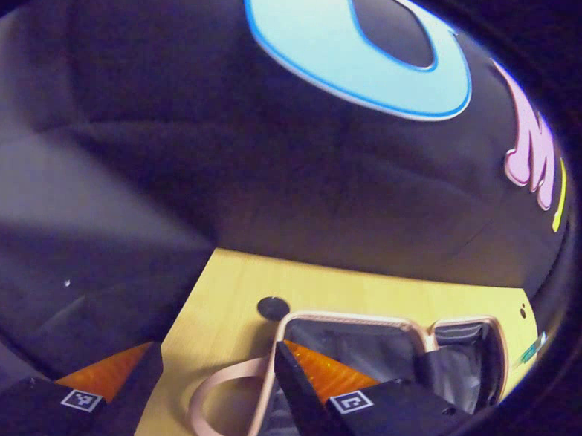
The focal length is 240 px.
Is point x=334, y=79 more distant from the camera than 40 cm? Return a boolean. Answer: false
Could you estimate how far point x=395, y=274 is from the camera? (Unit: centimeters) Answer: 48.0 cm
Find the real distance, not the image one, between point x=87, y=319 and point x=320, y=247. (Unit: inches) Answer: 17.7 in
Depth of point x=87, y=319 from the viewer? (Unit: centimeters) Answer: 26.2 cm
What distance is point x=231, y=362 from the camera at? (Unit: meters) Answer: 0.253 m
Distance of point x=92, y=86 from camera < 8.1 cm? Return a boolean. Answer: false
